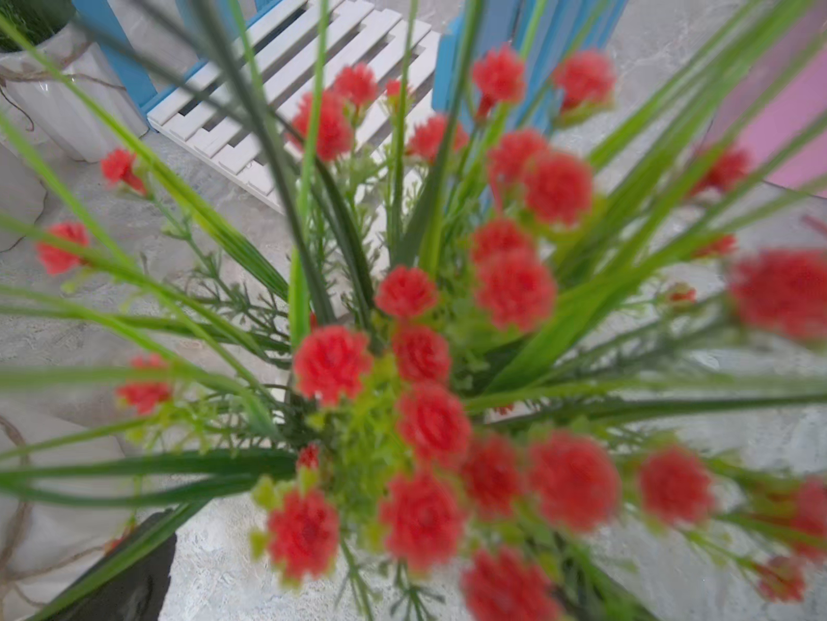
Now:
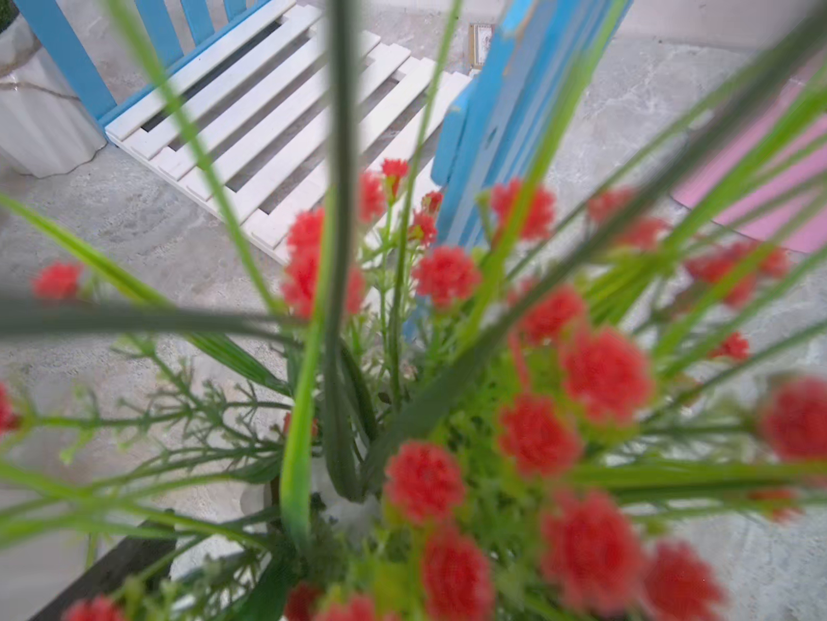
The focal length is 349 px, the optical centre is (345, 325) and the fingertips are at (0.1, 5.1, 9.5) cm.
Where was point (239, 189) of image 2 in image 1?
[266, 163]
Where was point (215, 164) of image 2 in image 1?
[243, 141]
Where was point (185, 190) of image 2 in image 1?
[218, 166]
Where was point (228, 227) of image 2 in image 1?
[256, 198]
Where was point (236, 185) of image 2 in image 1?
[263, 159]
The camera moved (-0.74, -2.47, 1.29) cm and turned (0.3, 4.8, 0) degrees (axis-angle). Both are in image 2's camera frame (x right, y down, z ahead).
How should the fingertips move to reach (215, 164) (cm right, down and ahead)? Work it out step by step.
Same point in image 1: (243, 141)
Lens distortion: small, but non-square pixels can throw off triangulation
Estimated depth ≈ 27.3 cm
Right of the camera ≈ -10.2 cm
Down from the camera ≈ -11.8 cm
Offset = (right, down, depth) − fingertips = (-10.2, -11.8, 27.3) − (0.1, 5.1, 9.5) = (-10.3, -16.9, 17.8) cm
Between the fingers? no
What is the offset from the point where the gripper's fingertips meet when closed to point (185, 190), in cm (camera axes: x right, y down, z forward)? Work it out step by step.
Same point in image 1: (218, 166)
Lens distortion: small, but non-square pixels can throw off triangulation
Estimated depth ≈ 26.9 cm
Right of the camera ≈ -12.3 cm
Down from the camera ≈ -9.7 cm
Offset = (right, down, depth) − fingertips = (-12.3, -9.7, 26.9) − (0.1, 5.1, 9.5) = (-12.4, -14.8, 17.4) cm
Between the fingers? no
